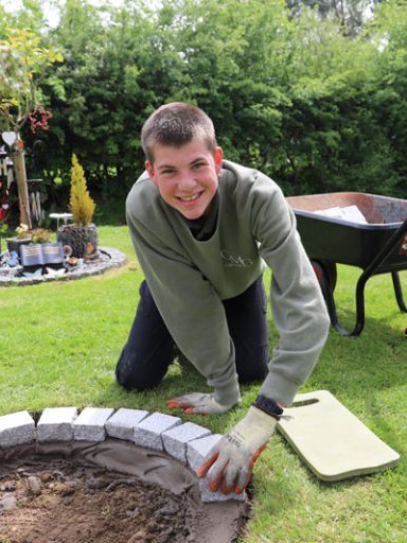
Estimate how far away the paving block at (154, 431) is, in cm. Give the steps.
Opposite edges: (132, 440), (180, 419)
Physical span ~ 21.7 cm
Span in the image = sqrt((180 - 132)**2 + (440 - 419)**2) = 52 px
Focal length ~ 520 px
Depth = focal length * physical span / span in the image = 520 * 21.7 / 52 = 217.0 cm
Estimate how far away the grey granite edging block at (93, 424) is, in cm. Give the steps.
Opposite edges: (73, 439), (113, 409)
Physical span ~ 21.0 cm
Span in the image = sqrt((113 - 73)**2 + (439 - 409)**2) = 50 px
Depth = focal length * physical span / span in the image = 520 * 21.0 / 50 = 218.4 cm
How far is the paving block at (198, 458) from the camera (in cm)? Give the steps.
Opposite edges: (200, 437), (226, 501)
Physical span ~ 26.3 cm
Span in the image = sqrt((226 - 200)**2 + (501 - 437)**2) = 69 px
Depth = focal length * physical span / span in the image = 520 * 26.3 / 69 = 198.2 cm
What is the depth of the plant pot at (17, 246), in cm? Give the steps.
Opposite edges: (7, 242), (31, 242)
Physical span ~ 25.1 cm
Span in the image = 31 - 7 = 24 px
Depth = focal length * physical span / span in the image = 520 * 25.1 / 24 = 543.8 cm
